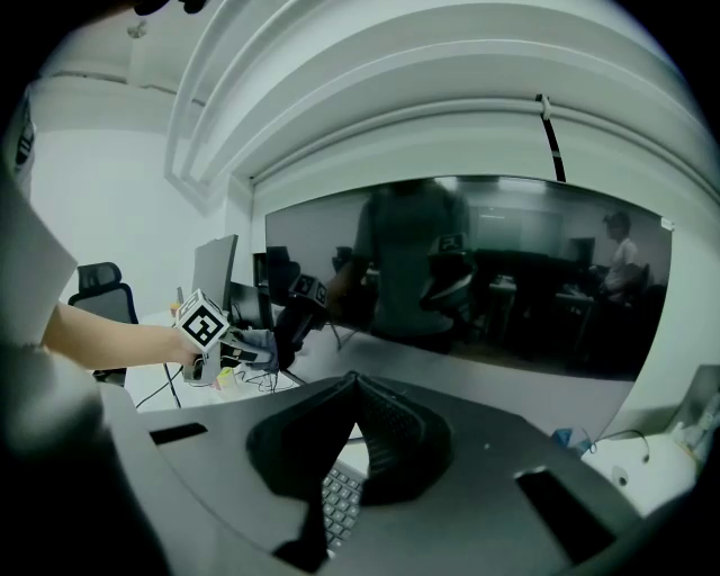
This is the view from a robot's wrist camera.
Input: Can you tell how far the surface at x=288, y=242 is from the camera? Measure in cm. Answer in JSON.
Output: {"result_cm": 26.7}
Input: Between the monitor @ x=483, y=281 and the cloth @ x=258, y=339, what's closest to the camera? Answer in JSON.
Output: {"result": "monitor"}
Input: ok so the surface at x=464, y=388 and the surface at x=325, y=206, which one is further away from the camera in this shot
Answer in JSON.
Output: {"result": "surface at x=325, y=206"}
